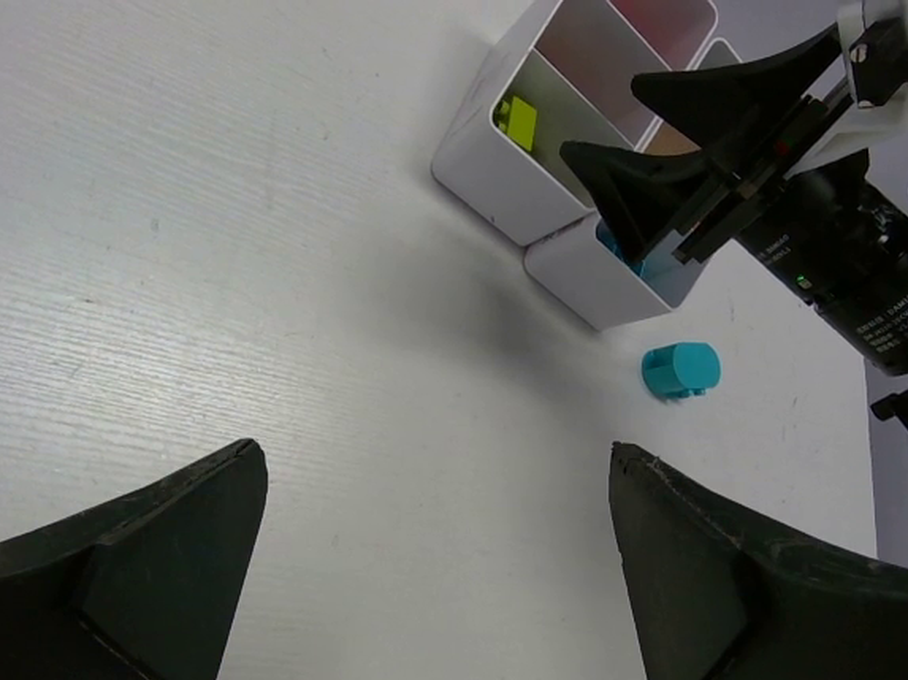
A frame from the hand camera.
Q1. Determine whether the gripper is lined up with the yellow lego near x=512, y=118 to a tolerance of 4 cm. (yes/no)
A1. No.

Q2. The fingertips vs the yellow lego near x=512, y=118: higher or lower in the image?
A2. Lower.

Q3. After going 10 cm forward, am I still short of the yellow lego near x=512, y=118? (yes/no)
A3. Yes.

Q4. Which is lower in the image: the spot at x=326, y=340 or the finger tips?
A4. The finger tips.

